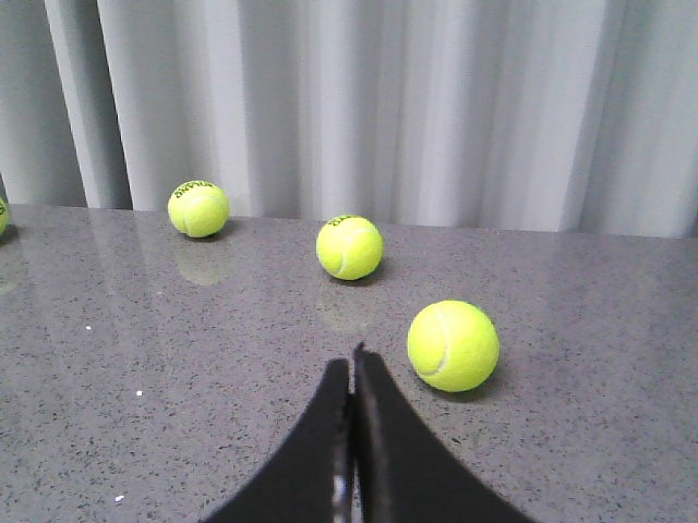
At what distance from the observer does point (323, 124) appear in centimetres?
66.0

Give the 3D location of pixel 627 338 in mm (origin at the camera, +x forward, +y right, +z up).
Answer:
(469, 244, -78)

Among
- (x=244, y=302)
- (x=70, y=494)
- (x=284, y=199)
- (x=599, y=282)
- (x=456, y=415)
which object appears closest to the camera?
(x=70, y=494)

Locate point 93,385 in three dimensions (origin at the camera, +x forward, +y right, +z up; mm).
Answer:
(406, -189, -102)

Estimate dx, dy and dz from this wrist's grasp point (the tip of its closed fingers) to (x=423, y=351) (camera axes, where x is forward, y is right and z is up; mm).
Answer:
(269, 53, -42)

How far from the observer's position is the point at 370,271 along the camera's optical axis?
1.778 ft

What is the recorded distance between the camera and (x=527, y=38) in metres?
0.613

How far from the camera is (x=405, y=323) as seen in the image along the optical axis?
0.486 meters

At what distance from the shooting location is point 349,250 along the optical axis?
1.693ft

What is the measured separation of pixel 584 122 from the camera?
2.024 ft

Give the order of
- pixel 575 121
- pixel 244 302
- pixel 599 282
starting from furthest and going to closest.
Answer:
pixel 575 121 > pixel 599 282 > pixel 244 302

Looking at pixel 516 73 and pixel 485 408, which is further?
pixel 516 73

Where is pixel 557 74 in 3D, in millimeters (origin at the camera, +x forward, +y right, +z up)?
(610, 239, 197)

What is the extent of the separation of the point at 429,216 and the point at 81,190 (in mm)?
485

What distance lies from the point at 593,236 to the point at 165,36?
22.50 inches

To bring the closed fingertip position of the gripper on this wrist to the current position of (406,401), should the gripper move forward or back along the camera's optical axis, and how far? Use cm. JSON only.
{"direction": "back", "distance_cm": 2.3}

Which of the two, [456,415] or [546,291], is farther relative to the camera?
[546,291]

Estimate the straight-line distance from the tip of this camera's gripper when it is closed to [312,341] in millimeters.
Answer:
346

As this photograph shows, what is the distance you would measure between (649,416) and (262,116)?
0.500 metres

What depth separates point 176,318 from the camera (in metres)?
0.487

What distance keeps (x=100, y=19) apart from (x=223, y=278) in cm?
33.7

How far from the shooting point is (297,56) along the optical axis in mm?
643

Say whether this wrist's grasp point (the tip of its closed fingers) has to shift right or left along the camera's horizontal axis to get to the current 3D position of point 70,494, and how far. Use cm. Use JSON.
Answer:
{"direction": "left", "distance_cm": 16.6}

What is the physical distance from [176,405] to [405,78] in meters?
0.449

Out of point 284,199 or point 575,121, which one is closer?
point 575,121

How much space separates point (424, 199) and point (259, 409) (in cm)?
39.1

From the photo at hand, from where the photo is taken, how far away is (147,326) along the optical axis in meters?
0.476
